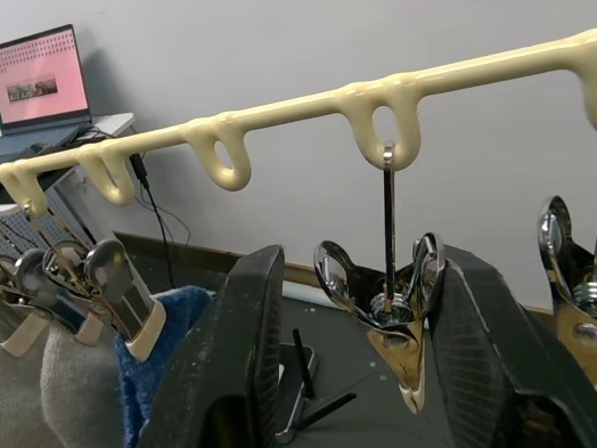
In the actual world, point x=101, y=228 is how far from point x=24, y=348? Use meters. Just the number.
0.899
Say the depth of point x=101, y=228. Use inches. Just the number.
40.2
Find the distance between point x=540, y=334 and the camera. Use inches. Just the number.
2.6
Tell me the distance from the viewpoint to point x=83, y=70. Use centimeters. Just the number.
111.2
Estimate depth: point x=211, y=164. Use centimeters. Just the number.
12.4
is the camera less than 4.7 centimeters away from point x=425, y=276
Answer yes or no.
No.
